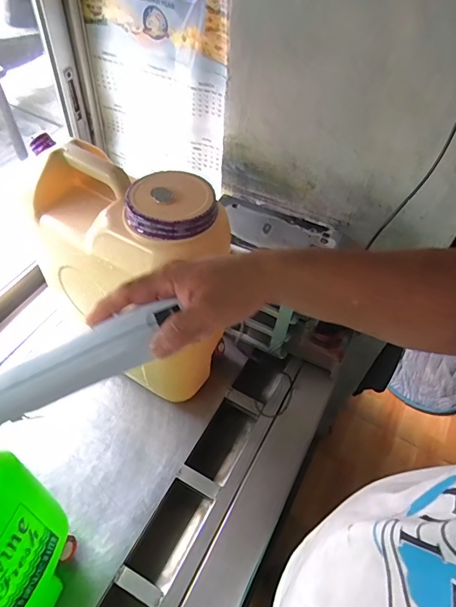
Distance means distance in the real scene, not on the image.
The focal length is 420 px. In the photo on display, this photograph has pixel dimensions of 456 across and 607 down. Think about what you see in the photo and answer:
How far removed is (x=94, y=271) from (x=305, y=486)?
0.95 meters

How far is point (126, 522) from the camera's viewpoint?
66.4cm

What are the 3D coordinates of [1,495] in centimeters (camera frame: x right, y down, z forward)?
(-20.5, 17.4, 38.1)

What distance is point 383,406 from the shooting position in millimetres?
1390

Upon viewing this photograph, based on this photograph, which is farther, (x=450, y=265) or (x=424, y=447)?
(x=424, y=447)

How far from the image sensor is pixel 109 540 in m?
0.65

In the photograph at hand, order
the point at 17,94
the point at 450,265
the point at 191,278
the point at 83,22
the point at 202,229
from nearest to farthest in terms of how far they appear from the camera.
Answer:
the point at 191,278 < the point at 450,265 < the point at 202,229 < the point at 83,22 < the point at 17,94

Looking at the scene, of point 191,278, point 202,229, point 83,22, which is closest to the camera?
point 191,278

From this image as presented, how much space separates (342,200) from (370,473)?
3.010 ft

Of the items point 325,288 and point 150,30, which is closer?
point 325,288

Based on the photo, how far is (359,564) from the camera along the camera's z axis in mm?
316

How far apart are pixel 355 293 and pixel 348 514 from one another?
0.20m

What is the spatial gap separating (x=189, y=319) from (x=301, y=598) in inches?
9.74

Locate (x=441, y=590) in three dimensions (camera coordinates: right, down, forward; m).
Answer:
(0.130, 0.175, 0.256)

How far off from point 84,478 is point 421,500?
1.841 ft

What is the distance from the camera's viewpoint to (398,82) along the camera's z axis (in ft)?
1.85

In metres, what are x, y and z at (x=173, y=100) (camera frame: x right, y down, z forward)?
(-0.101, -0.379, 0.786)

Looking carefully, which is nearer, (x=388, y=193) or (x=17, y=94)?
(x=388, y=193)

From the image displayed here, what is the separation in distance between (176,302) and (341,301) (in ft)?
0.45

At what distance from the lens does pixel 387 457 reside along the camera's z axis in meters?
1.33

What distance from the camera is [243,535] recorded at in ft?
2.28

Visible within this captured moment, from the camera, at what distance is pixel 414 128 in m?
0.59

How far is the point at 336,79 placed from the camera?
0.58 metres
